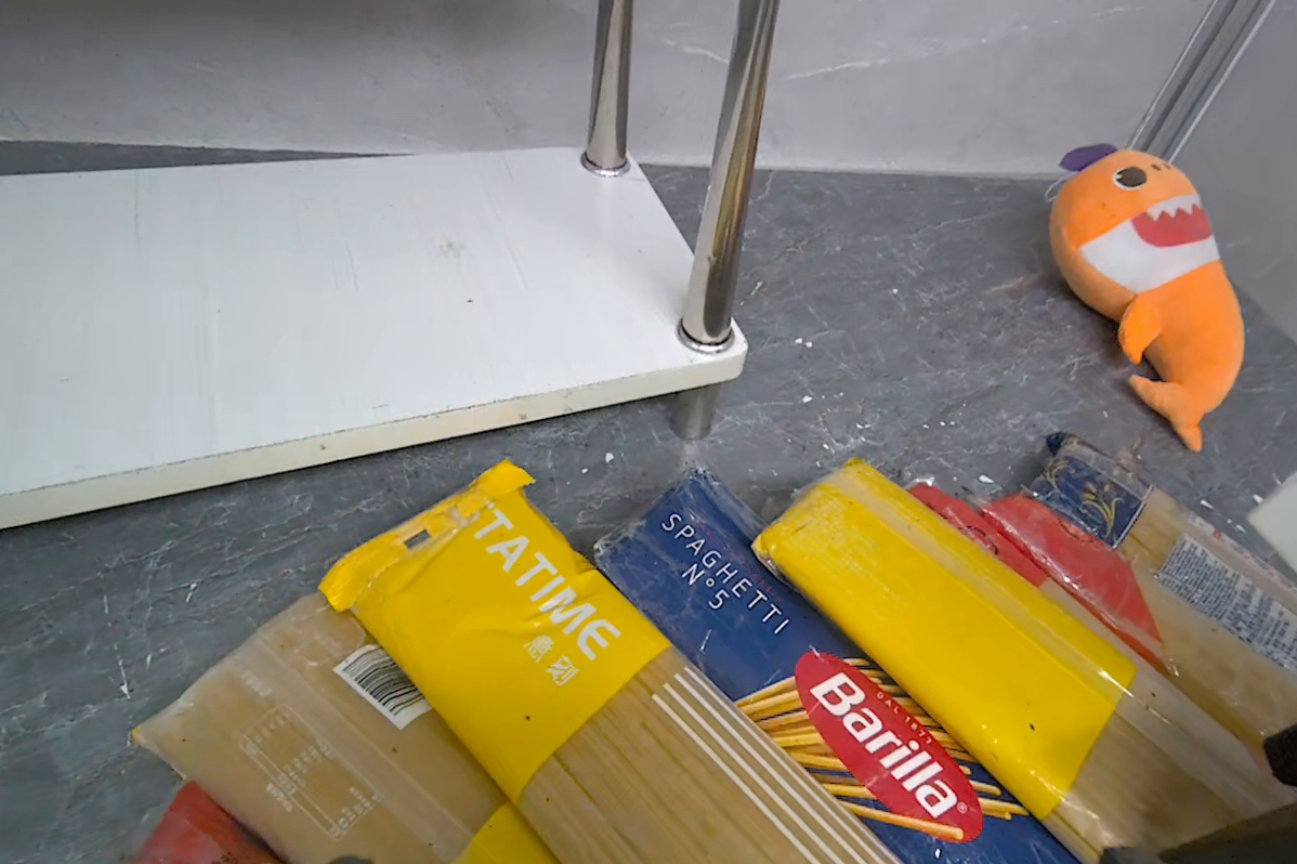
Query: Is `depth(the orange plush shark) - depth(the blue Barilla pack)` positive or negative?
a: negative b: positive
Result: b
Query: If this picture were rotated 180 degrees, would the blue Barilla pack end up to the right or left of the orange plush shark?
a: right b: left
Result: a
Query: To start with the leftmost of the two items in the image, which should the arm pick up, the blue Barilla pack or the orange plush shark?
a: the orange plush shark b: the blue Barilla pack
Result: b
